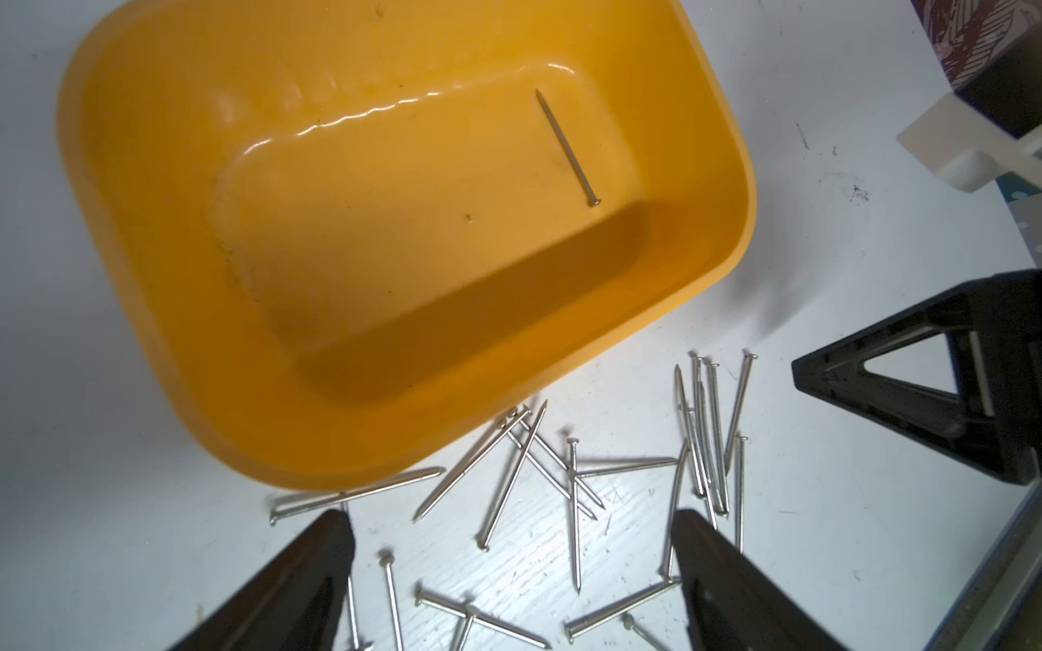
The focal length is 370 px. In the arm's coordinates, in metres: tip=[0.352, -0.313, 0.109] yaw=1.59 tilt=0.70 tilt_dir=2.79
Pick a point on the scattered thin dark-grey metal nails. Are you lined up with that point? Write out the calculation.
Scattered thin dark-grey metal nails: pixel (575, 496)
Going straight down, the gripper lands at: (460, 457)
Error right in the picture ≈ 0.060 m
Error up in the picture ≈ -0.020 m
Picture right, in the arm's axes = (cos(yaw), sin(yaw)) = (cos(1.59), sin(1.59)) = (-0.019, 1.000)
Picture up, in the arm's axes = (-sin(yaw), cos(yaw)) = (-1.000, -0.019)
Move = error right × picture right + error up × picture up = 0.060 × (-0.019, 1.000) + (-0.020) × (-1.000, -0.019) = (0.019, 0.060) m
Goal = tip + move = (0.352, -0.313) + (0.019, 0.060) = (0.371, -0.253) m
Length of the move = √(0.019² + 0.060²) = 0.063 m
Lined up (within 0.02 m)? 0.063 ≥ 0.02, so no
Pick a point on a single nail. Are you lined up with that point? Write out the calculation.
Single nail: pixel (567, 148)
Going straight down, the gripper lands at: (460, 457)
Error right in the picture ≈ 0.058 m
Error up in the picture ≈ 0.164 m
Picture right, in the arm's axes = (cos(yaw), sin(yaw)) = (cos(1.59), sin(1.59)) = (-0.019, 1.000)
Picture up, in the arm's axes = (-sin(yaw), cos(yaw)) = (-1.000, -0.019)
Move = error right × picture right + error up × picture up = 0.058 × (-0.019, 1.000) + 0.164 × (-1.000, -0.019) = (-0.165, 0.055) m
Goal = tip + move = (0.352, -0.313) + (-0.165, 0.055) = (0.187, -0.258) m
Length of the move = √((-0.165)² + 0.055²) = 0.174 m
Lined up (within 0.02 m)? 0.174 ≥ 0.02, so no
